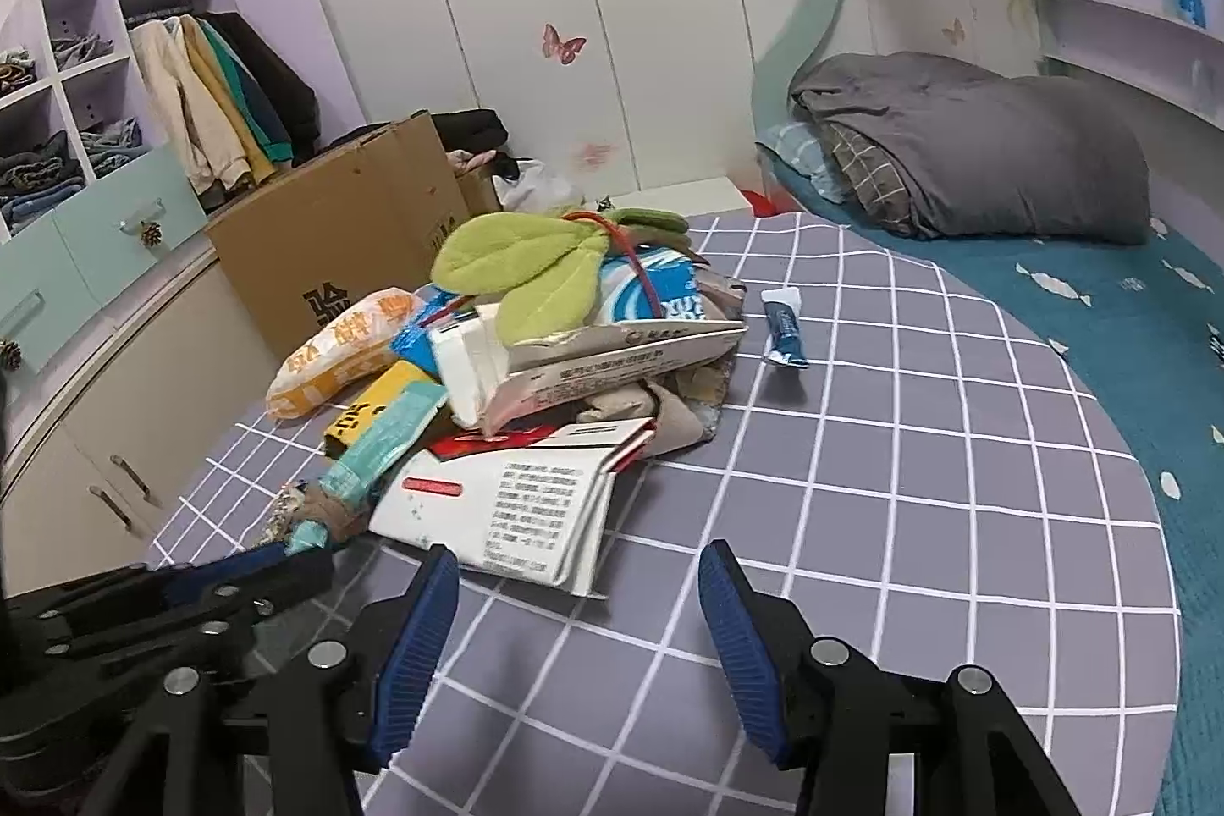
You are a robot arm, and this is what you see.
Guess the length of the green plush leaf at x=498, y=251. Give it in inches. ~2.3 inches.
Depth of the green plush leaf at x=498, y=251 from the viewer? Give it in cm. ~19.5 centimeters.
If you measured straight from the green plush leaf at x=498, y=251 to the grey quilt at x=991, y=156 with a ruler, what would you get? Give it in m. ~1.033 meters.
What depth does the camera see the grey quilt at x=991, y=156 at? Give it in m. ~0.659 meters.
